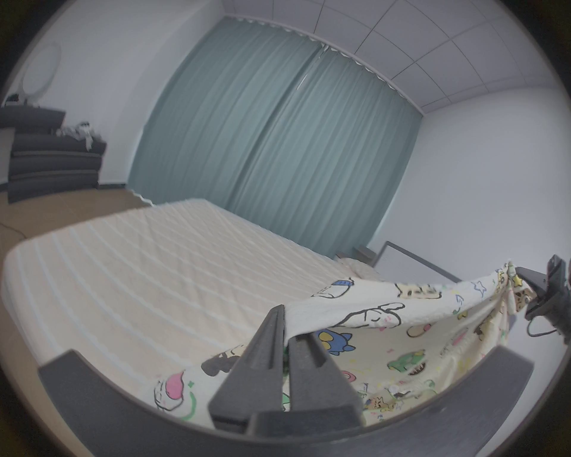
[request] What distance separates point (273, 181) from the camera?
A. 2.36 m
B. 3.49 m
C. 5.15 m
D. 1.60 m
[reply] D
[request] Depth-wise, point (392, 150) or point (341, 273): which comes first?
A. point (341, 273)
B. point (392, 150)
[reply] A
[request] Tell me whether point (327, 92) is closer to the camera than point (414, 264).
A. Yes
B. No
[reply] B
